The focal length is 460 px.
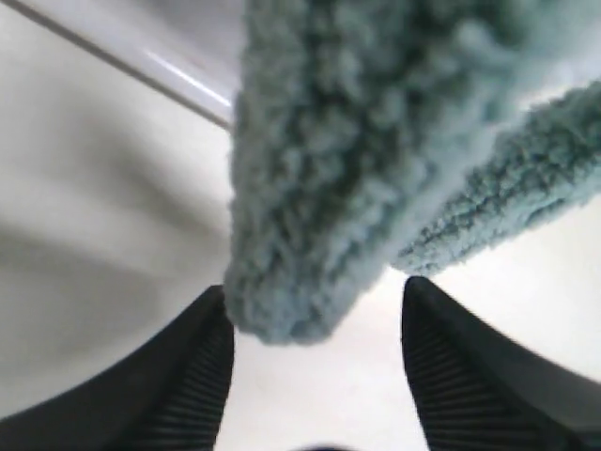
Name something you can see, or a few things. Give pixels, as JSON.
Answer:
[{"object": "green scarf", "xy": [319, 168]}]

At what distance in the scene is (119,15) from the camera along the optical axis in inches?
4.01

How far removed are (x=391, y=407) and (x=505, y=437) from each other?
16.3cm

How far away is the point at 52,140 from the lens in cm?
10.0

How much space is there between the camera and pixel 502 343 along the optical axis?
0.083m

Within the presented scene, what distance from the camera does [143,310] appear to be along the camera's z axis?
4.86 inches

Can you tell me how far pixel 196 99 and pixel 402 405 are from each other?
0.573 feet

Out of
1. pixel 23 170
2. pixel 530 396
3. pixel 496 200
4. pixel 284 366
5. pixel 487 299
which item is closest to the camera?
pixel 530 396

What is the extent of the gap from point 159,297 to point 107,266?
17 millimetres

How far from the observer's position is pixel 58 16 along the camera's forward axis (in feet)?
0.313

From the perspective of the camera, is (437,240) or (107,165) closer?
(107,165)

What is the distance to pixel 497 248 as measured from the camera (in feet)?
0.790

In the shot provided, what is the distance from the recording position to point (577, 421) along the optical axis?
5.5cm

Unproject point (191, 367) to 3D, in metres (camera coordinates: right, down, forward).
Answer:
(-0.019, 0.029, 0.083)

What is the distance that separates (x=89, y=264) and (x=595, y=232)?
335mm

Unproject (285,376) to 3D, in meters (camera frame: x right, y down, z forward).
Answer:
(-0.005, 0.060, 0.164)

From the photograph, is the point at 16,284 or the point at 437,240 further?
the point at 437,240

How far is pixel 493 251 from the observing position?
238mm
